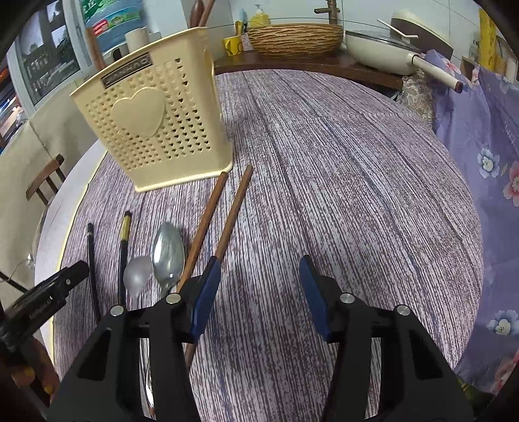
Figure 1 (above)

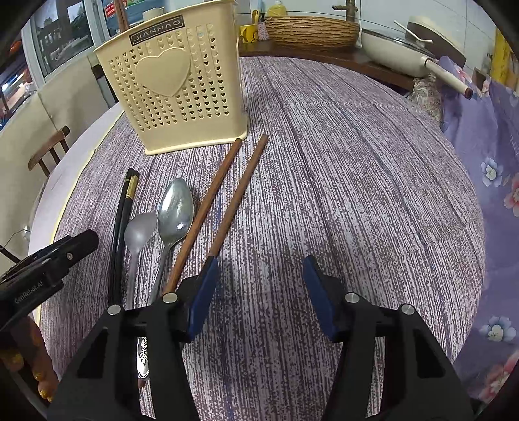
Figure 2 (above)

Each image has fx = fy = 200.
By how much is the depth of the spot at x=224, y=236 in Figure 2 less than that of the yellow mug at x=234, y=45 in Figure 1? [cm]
58.3
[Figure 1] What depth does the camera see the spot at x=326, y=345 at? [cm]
10.6
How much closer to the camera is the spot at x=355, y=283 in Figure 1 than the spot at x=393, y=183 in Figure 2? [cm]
3.2
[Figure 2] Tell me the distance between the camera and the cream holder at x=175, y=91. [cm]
15.3
